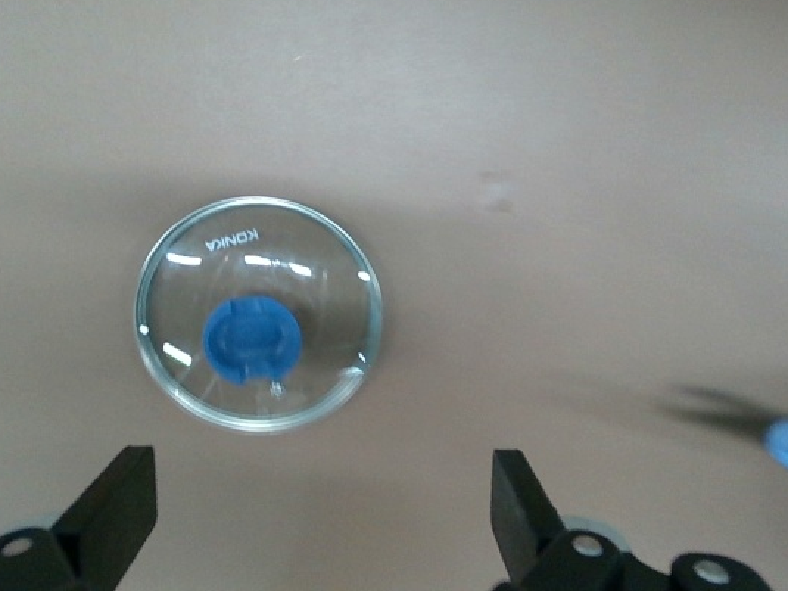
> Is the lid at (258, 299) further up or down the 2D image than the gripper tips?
up
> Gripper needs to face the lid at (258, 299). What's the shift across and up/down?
63mm to the left / 2mm up
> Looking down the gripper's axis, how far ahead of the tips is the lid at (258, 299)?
236mm
